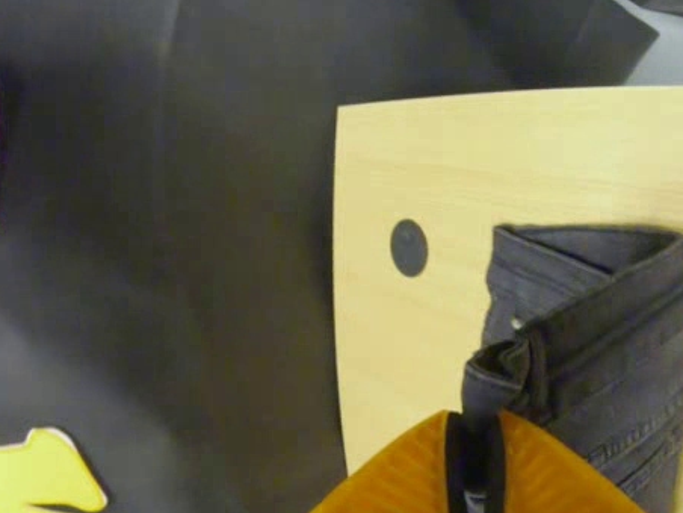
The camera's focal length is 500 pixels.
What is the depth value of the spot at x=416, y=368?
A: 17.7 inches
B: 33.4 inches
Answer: A
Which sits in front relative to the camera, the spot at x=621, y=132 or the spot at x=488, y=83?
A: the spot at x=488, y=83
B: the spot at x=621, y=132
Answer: B
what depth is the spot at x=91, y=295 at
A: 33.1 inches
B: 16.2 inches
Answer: B
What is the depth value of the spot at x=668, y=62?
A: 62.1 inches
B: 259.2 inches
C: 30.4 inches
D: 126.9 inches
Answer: C
